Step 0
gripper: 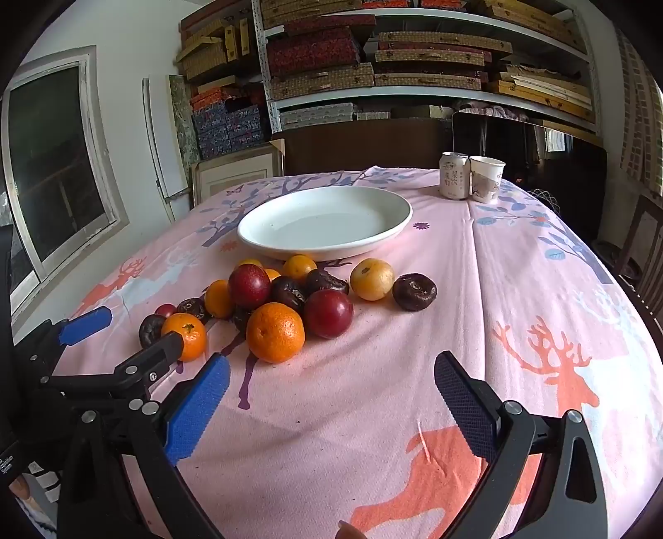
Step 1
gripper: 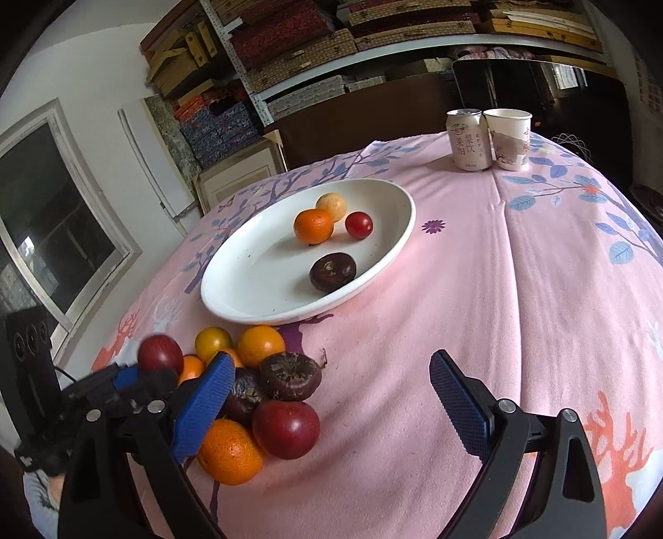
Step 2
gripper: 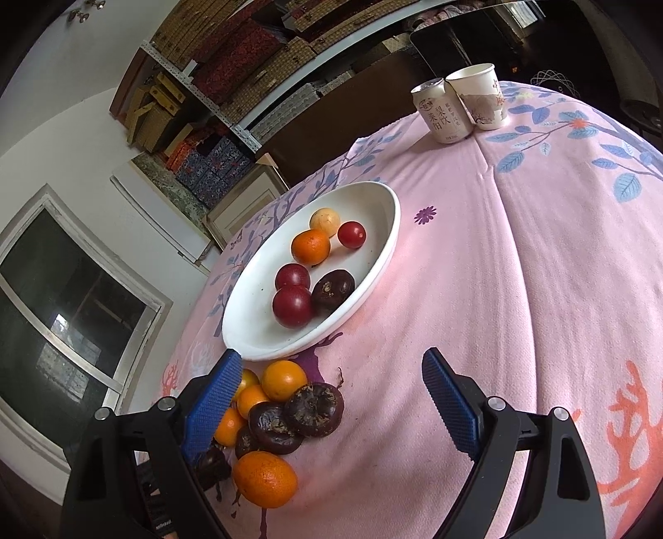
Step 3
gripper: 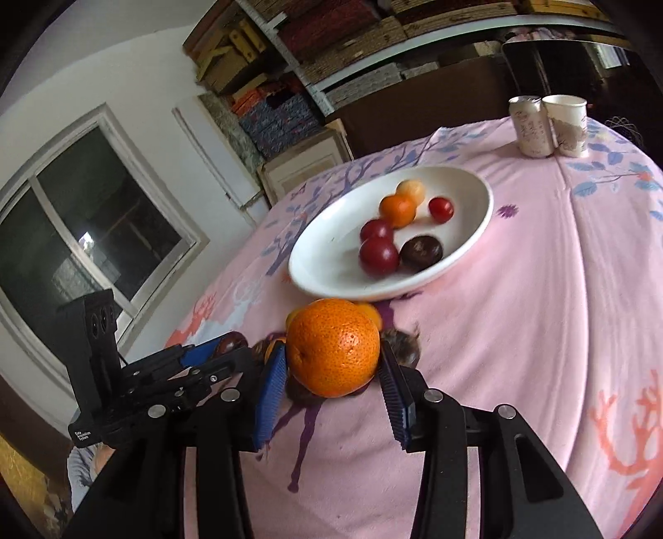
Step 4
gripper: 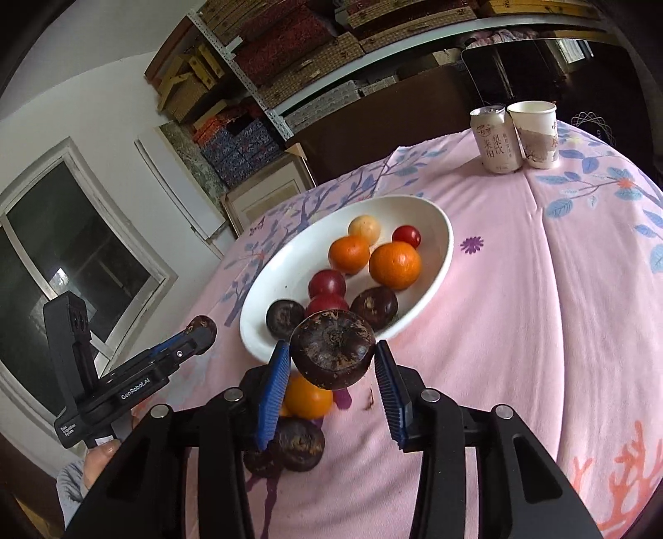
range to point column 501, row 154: 25.2 cm.
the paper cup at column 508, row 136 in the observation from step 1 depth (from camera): 23.7 cm.
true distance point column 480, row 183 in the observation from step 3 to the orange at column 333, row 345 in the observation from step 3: 25.3 cm.
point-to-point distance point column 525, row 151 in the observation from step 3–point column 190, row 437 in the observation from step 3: 46.5 cm.
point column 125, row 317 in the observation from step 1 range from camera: 38.0 cm.
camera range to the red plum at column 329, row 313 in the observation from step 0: 19.6 cm.
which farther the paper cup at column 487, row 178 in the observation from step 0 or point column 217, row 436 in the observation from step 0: The paper cup at column 487, row 178 in the observation from step 0.
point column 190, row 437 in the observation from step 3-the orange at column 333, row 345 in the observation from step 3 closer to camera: Point column 190, row 437 in the observation from step 3.
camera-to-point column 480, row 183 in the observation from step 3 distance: 23.6 cm.
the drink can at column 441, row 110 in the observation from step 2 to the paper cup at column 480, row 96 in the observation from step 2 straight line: 6.1 cm.
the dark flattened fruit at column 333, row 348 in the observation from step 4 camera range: 11.6 cm.
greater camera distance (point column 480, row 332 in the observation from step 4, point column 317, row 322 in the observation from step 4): Point column 480, row 332 in the observation from step 4.
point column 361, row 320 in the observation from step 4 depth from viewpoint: 12.5 cm.
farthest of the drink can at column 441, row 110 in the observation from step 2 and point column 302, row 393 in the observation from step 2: The drink can at column 441, row 110 in the observation from step 2.
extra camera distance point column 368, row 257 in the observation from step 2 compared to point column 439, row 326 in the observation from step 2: 8.7 cm.
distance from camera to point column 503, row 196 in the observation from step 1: 23.9 cm.
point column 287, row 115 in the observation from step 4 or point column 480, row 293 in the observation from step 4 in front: Point column 480, row 293 in the observation from step 4.
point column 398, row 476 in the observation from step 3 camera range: 12.1 cm.
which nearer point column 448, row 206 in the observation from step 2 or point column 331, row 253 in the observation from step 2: Point column 448, row 206 in the observation from step 2.
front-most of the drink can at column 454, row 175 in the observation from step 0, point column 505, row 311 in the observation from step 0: Point column 505, row 311 in the observation from step 0.
